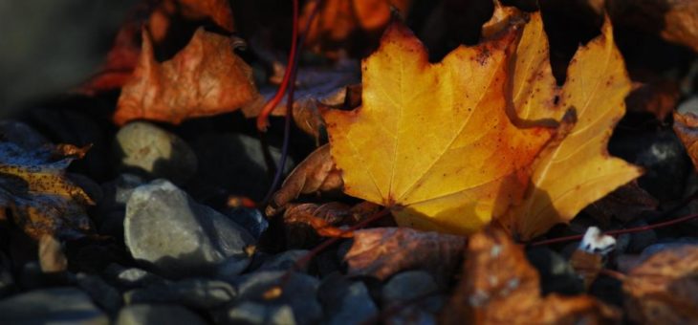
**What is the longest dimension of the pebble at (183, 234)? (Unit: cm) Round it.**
4

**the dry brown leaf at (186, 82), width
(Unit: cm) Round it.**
5

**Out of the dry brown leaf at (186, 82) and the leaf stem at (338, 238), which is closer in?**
leaf stem

